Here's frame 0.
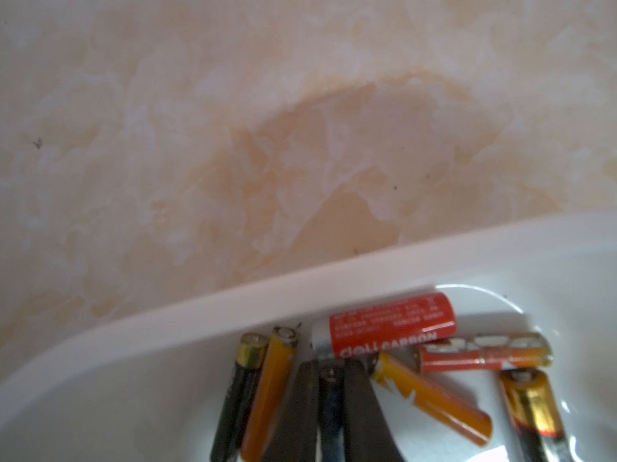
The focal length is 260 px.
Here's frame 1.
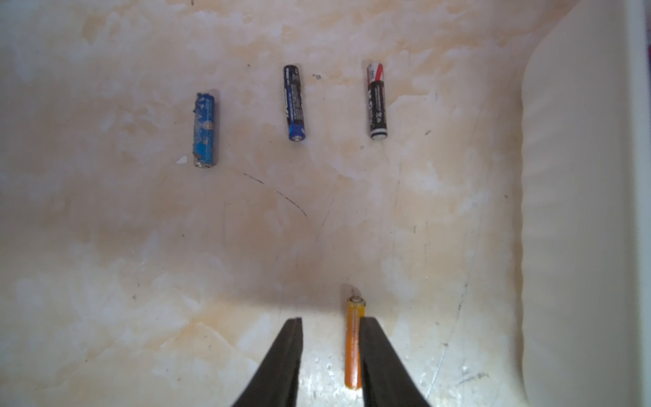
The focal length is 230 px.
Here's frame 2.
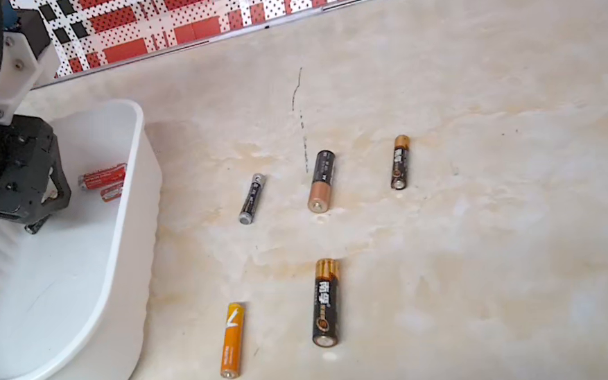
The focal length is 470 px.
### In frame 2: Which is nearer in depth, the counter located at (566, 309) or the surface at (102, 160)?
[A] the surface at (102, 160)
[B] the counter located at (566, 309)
[B] the counter located at (566, 309)

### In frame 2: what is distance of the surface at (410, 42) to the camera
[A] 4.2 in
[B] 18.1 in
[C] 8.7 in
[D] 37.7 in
[B] 18.1 in

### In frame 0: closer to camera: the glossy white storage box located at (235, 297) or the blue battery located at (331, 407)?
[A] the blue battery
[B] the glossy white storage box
[A] the blue battery

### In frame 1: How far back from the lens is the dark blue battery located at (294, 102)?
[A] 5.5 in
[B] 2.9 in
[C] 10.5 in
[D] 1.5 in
[A] 5.5 in

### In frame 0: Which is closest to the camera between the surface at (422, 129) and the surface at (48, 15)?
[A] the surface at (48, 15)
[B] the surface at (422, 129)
[B] the surface at (422, 129)

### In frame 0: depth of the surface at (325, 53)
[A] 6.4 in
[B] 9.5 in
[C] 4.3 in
[C] 4.3 in

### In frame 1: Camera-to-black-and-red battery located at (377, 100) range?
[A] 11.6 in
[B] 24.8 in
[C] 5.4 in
[C] 5.4 in

